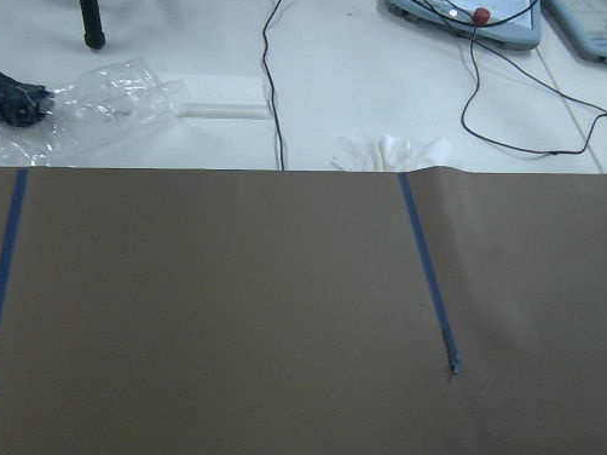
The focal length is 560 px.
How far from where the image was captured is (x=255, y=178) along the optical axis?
61.5 centimetres

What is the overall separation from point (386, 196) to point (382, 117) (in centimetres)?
27.0

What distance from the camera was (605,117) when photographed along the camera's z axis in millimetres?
969

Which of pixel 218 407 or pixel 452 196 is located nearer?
pixel 218 407

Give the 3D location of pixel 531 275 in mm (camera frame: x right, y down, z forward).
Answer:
(251, 52, 606)

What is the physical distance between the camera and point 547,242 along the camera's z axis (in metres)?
0.637

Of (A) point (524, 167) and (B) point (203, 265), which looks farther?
(A) point (524, 167)

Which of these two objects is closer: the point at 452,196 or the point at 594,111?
the point at 452,196

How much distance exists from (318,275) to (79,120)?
0.386 metres

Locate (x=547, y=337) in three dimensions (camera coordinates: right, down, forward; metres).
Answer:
(0.250, 0.112, 0.563)

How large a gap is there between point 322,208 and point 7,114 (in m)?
0.401

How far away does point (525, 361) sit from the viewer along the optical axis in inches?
21.37

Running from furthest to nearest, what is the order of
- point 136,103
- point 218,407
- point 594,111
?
point 594,111
point 136,103
point 218,407

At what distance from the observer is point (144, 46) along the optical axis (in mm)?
857

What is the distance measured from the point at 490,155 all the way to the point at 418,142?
0.116 m

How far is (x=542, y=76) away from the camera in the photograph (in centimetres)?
100.4

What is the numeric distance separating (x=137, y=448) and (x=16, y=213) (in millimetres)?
251

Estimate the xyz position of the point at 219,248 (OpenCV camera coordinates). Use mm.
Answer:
(-82, 21, 556)

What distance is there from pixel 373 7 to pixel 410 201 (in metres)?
0.539

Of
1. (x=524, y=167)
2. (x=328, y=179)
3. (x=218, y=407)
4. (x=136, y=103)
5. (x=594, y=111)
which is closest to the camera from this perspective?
(x=218, y=407)

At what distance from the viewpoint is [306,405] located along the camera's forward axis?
0.480m

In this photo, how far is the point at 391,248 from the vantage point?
23.33 inches

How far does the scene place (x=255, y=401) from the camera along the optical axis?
0.475m
